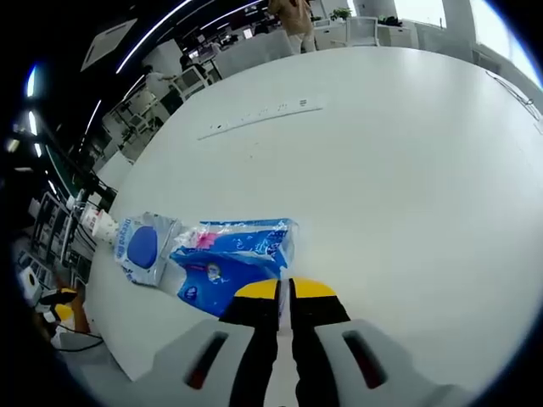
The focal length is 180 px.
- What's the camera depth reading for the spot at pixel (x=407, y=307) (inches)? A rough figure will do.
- 5 inches
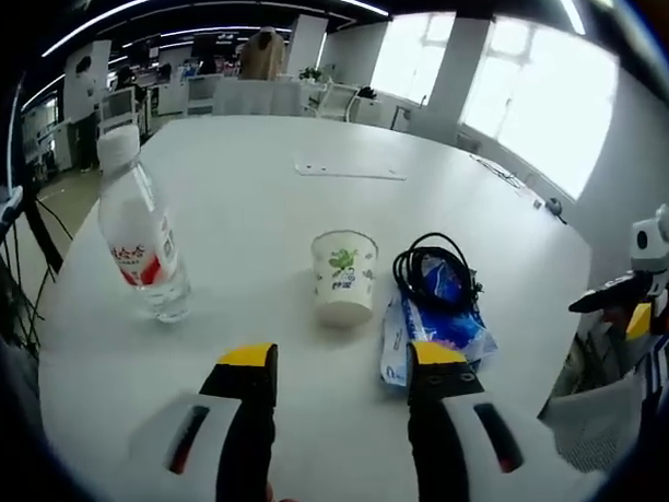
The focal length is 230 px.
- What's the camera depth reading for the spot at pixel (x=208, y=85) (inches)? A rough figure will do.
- 69 inches
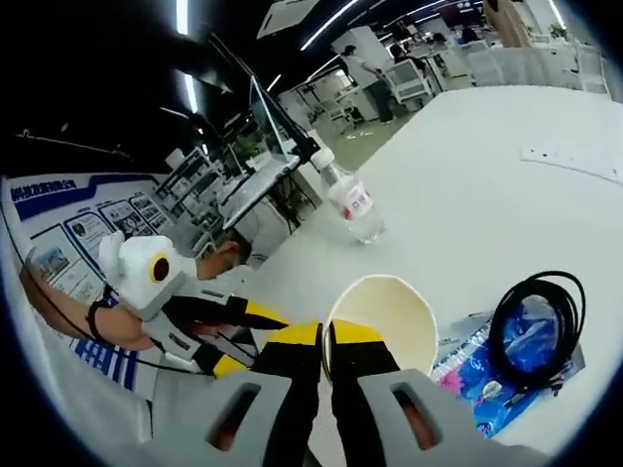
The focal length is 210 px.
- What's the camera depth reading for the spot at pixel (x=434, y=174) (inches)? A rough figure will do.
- 15 inches
